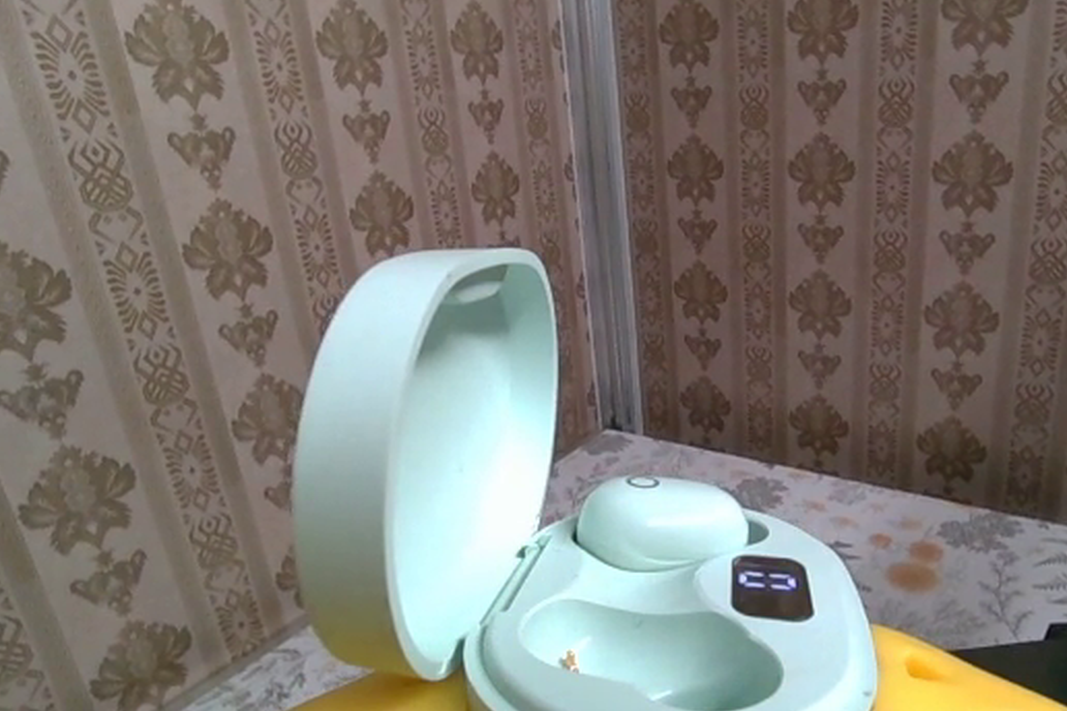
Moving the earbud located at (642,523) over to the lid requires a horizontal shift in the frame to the left.
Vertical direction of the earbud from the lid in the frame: down
